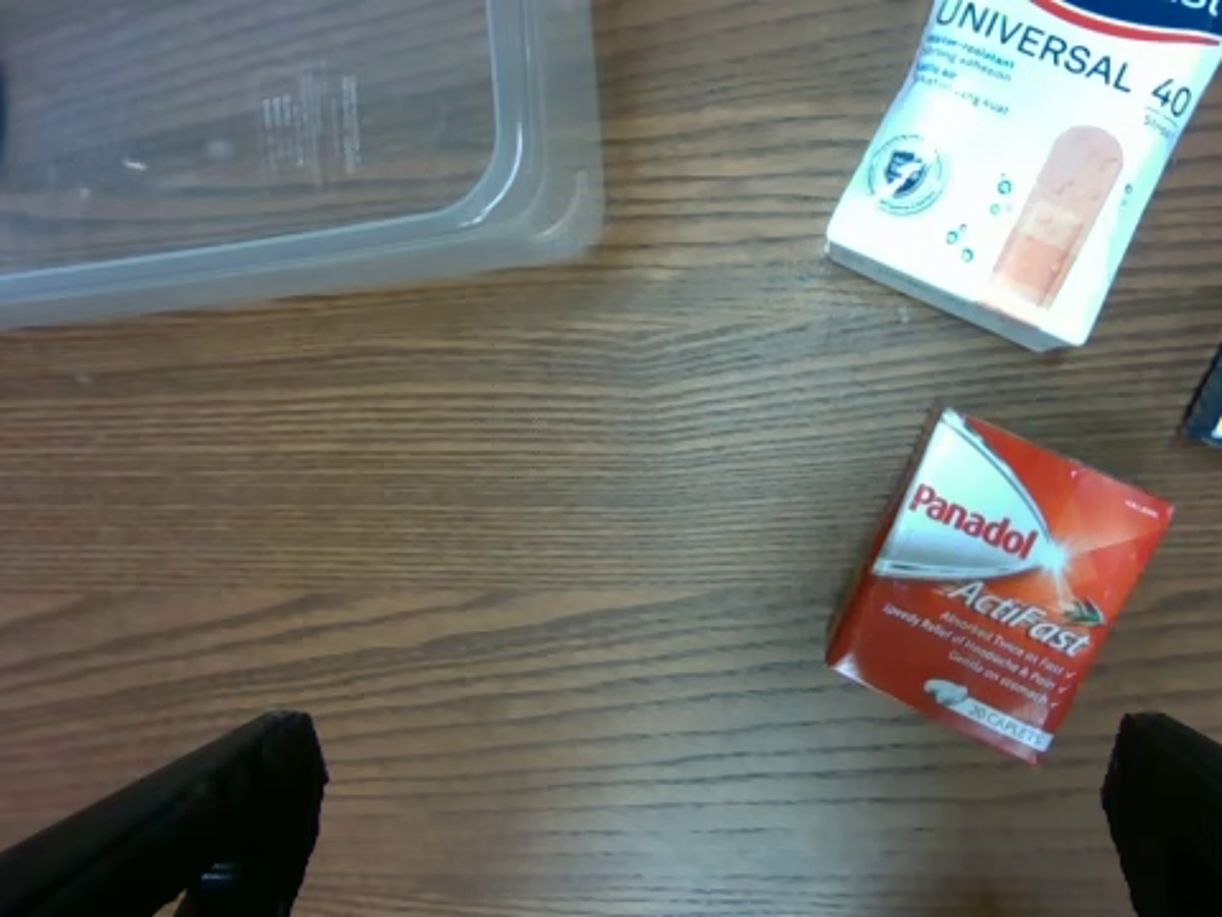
[request] Which half of a non-mirrored copy of this photo contains the box near (1019, 543), right or left?
A. left
B. right
[reply] B
[request] If the image were rotated a full 360 degrees, which side would the container near (255, 151) be on, right or left?
A. left
B. right
[reply] A
